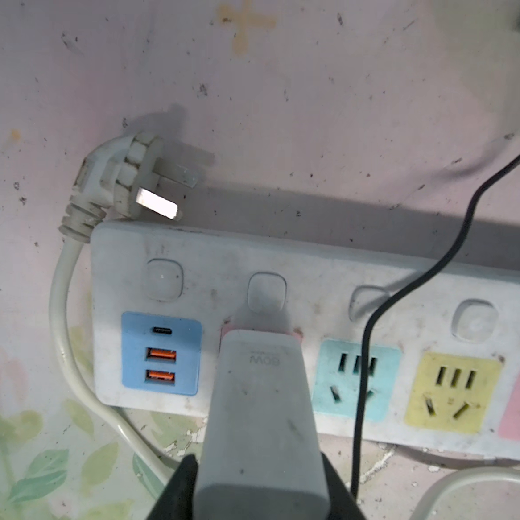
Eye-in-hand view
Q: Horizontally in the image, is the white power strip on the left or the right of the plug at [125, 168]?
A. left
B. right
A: B
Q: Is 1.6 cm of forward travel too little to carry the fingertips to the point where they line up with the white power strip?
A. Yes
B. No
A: A
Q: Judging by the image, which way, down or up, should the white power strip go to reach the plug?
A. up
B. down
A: A
